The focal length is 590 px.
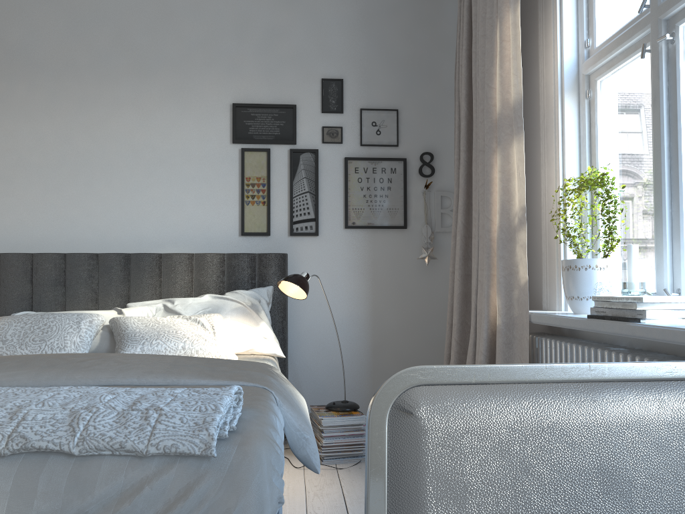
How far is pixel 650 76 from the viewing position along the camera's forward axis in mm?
2126

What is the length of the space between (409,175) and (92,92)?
1868 mm

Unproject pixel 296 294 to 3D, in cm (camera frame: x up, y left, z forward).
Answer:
(-13, 23, 290)

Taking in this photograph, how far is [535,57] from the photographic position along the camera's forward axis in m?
2.82

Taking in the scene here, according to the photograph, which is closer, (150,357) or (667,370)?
(667,370)

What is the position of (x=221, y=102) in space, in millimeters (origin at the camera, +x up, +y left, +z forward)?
(954, 695, 3415)

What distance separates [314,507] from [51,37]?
2.89 metres

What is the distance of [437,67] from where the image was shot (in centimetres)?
354

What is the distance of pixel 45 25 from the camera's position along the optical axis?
131 inches

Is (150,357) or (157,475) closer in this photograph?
(157,475)

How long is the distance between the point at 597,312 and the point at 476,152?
1.25m

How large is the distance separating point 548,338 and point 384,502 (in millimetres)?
2083

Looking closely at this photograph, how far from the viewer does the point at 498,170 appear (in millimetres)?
2576

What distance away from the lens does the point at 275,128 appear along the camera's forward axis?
3.43 m

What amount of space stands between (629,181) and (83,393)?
2.01m

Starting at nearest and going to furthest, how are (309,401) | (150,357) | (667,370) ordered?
(667,370) < (150,357) < (309,401)

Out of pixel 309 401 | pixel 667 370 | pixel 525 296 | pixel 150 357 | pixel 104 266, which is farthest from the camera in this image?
pixel 309 401

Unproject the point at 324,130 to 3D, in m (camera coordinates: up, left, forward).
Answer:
(0.80, 0.11, 3.46)

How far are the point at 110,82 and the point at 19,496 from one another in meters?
2.76

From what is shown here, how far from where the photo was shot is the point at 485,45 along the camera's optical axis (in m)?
2.79

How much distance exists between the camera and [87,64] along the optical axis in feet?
11.0

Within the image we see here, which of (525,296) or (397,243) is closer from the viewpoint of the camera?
(525,296)

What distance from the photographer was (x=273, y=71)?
3448 mm
